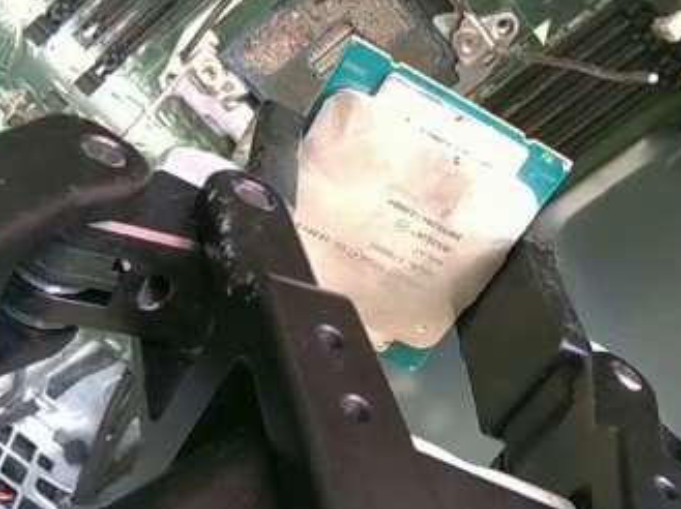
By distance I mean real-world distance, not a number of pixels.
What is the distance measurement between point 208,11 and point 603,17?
0.419 feet

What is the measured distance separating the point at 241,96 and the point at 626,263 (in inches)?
5.31

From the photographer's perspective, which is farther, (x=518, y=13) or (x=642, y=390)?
(x=518, y=13)

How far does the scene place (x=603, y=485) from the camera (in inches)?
3.84

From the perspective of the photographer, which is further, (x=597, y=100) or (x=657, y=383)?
(x=597, y=100)

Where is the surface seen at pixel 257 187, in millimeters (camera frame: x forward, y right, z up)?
(119, -12, 10)

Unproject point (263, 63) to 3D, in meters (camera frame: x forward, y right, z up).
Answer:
(0.268, -0.025, 0.063)

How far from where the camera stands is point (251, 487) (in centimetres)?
7.6

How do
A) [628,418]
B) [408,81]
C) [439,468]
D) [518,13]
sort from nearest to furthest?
[439,468] → [628,418] → [408,81] → [518,13]

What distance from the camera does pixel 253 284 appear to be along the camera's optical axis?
94 mm

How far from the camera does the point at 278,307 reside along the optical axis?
90 millimetres

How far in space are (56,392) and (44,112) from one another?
0.429ft

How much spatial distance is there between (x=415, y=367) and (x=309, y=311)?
0.249 feet

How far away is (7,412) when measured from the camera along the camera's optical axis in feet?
1.119

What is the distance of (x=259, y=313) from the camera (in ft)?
0.293

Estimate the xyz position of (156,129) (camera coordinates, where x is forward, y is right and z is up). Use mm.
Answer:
(281, -63, 43)

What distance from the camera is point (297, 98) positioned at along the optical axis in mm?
274

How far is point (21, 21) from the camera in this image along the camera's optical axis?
26.2 cm

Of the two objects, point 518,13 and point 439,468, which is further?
point 518,13

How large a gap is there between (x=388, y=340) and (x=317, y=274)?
20 millimetres

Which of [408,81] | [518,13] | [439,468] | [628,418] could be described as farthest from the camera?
[518,13]

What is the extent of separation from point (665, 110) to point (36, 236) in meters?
0.246

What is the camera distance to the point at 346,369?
86mm
